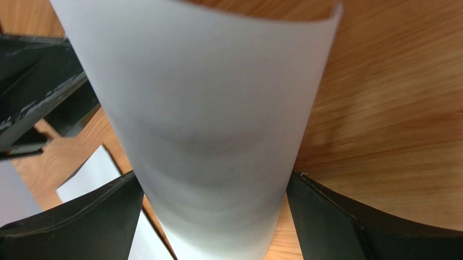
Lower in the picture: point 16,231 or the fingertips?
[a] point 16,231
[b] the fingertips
a
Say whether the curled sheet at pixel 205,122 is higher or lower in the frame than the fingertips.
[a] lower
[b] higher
b
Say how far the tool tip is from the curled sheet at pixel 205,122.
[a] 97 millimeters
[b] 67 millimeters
b
